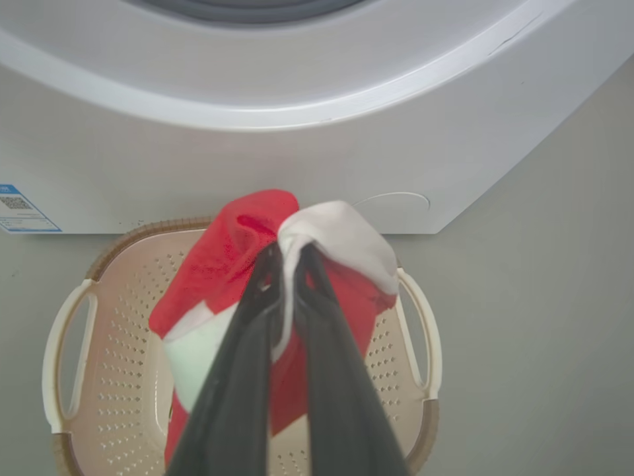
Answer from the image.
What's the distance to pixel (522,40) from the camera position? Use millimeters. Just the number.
232
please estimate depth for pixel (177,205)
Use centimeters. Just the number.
37.3
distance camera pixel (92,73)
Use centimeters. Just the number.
23.4
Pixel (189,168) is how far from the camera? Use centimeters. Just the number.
31.7
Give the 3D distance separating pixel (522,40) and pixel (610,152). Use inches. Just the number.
28.9
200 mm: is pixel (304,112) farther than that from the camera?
Yes
